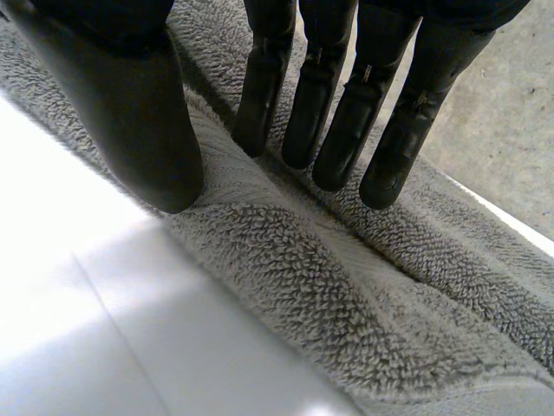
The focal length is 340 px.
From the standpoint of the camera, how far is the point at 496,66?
47.9 cm

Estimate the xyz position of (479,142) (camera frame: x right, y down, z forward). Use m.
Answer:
(0.299, -0.097, 0.503)

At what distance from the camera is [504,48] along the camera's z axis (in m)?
0.470

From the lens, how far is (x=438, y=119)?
0.533 m

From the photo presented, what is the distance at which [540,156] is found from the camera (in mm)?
460

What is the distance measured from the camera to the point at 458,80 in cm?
51.0

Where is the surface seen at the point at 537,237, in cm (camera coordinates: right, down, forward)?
(34.6, 3.9, 45.3)

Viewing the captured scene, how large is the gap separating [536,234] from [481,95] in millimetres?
209

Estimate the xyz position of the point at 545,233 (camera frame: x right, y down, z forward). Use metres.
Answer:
(0.368, 0.035, 0.466)

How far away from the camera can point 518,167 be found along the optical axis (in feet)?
1.567

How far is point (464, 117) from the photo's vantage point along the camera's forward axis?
0.511m

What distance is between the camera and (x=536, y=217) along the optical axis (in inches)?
18.55

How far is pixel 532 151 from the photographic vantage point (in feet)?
1.525
